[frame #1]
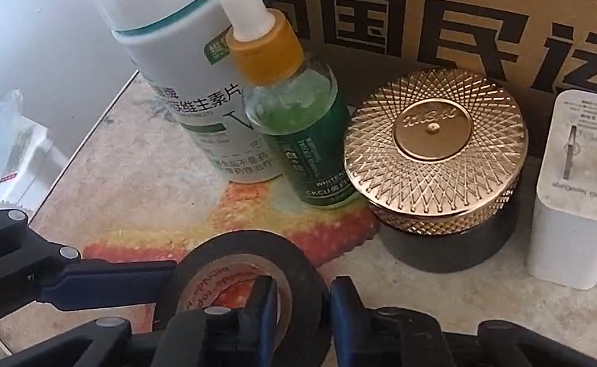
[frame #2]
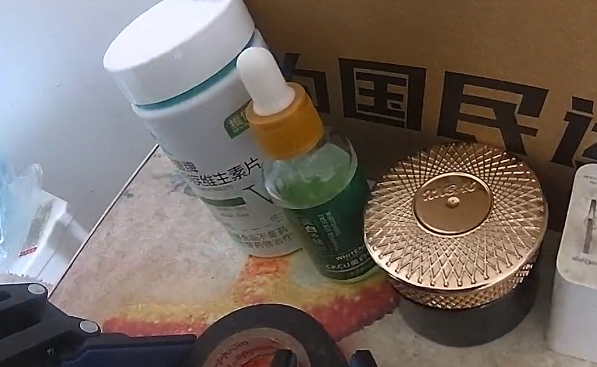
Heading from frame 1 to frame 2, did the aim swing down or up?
Up.
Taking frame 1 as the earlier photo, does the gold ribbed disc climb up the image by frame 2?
No.
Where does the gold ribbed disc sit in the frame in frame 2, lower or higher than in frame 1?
Lower.
